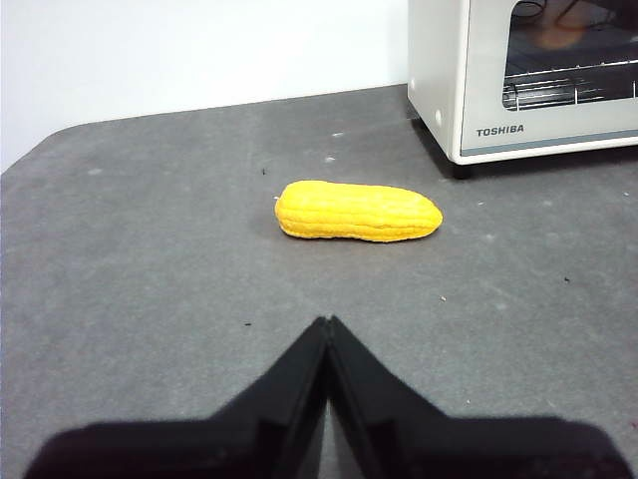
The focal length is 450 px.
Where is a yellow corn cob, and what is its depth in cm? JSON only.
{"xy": [313, 209], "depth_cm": 36.2}
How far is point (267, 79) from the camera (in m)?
0.735
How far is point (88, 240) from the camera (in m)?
0.420
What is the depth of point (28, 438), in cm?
24.8
